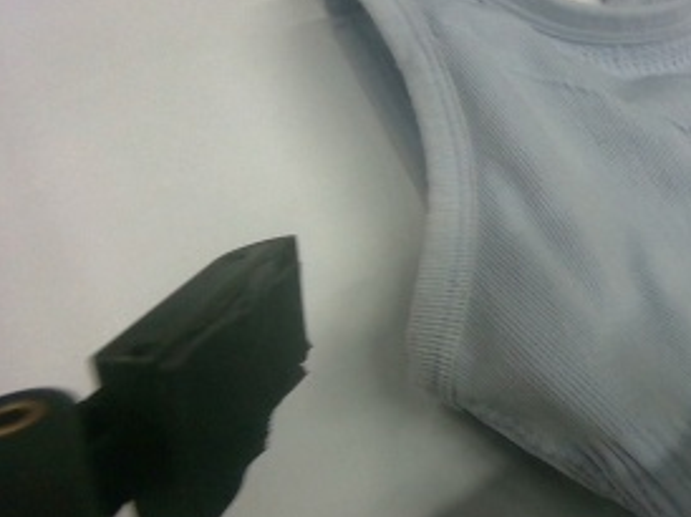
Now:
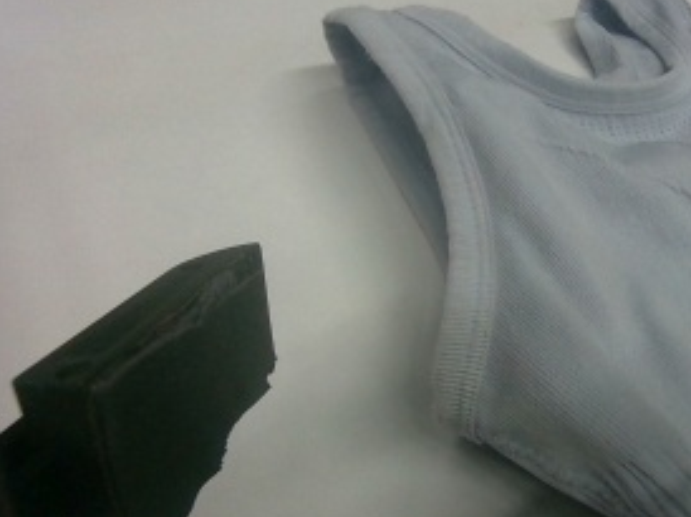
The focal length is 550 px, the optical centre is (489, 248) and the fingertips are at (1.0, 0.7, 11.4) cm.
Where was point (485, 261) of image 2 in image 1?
[466, 213]
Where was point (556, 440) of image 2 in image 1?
[535, 412]
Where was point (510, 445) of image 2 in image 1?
[489, 414]
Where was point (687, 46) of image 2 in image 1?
out of view
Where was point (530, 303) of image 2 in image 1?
[512, 261]
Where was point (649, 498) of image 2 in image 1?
[631, 478]
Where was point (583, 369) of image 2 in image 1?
[567, 335]
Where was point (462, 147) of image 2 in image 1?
[445, 85]
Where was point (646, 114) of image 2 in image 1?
[657, 44]
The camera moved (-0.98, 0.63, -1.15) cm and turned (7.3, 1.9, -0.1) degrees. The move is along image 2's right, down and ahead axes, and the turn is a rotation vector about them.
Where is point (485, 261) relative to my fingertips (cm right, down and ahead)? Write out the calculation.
In image 1: (466, 213)
Lens distortion: small
With the camera's turn undone = (466, 213) rotated by (-7.3, -1.9, 0.1) degrees = (448, 283)
Parallax in x = 448 - 485 = -37 px
Pixels from centre = 448 - 489 = -41 px
Depth = (focal length * move right - pixels from centre * move ahead) / parallax = (550 * (-0.98) - (-41) * (-1.15)) / (-37) = (-539 - 47.15) / (-37) = -586.15 / (-37) = 15.8 cm
Right of the camera = (x - centre x) * depth / focal length = (485 - 489) * 15.8 / 550 = -0.1 cm
Down from the camera = (y - centre y) * depth / focal length = (261 - 248) * 15.8 / 550 = 0.4 cm
Offset = (right, down, depth) - fingertips = (-0.1, 0.4, 15.8) - (1.0, 0.7, 11.4) = (-1.1, -0.3, 4.4) cm
Between the fingers? no
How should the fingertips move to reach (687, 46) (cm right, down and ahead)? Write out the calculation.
In image 1: out of view, so can't triangulate
Depth by eye ~ 29.2 cm
Right of the camera = (x - centre x) * depth / focal length = (687 - 489) * 29.2 / 550 = 10.5 cm
Down from the camera = (y - centre y) * depth / focal length = (46 - 248) * 29.2 / 550 = -10.7 cm
Offset = (right, down, depth) - fingertips = (10.5, -10.7, 29.2) - (1.0, 0.7, 11.4) = (9.5, -11.4, 17.8) cm
Between the fingers? no
